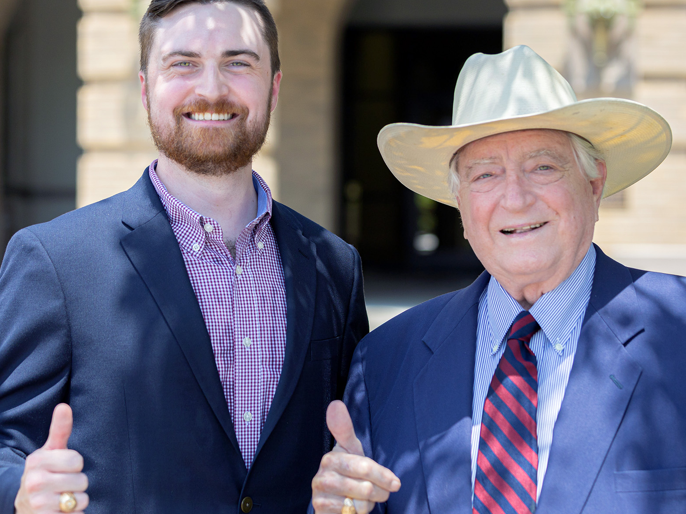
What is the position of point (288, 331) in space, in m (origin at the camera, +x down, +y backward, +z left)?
(0.18, -2.26, 0.13)

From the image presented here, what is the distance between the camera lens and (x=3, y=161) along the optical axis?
14.7 metres

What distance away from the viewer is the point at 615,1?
29.6 ft

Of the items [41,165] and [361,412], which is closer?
[361,412]

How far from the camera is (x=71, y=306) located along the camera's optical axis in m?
2.14

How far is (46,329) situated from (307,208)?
395 inches

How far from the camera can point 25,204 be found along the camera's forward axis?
1497 cm

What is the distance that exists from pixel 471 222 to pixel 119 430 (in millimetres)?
935

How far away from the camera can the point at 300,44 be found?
12009mm

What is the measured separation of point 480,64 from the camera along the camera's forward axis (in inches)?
86.2

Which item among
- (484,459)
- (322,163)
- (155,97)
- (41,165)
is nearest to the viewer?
(484,459)

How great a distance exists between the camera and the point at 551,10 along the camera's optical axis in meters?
9.37

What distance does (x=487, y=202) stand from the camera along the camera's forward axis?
2079 millimetres

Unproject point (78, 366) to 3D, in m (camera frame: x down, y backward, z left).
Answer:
(0.25, -2.14, 0.61)

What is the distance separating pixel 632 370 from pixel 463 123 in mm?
670

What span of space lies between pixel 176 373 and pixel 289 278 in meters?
0.39

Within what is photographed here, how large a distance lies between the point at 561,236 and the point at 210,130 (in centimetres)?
87

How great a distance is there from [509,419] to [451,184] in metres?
0.66

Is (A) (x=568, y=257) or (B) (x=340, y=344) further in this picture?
(B) (x=340, y=344)

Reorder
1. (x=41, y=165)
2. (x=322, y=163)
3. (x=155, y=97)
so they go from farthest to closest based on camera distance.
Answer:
(x=41, y=165) → (x=322, y=163) → (x=155, y=97)

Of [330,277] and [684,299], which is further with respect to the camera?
[330,277]

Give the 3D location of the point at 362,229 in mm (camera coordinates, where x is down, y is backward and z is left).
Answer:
(-498, -16712, -353)

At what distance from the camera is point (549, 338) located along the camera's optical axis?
2.00m
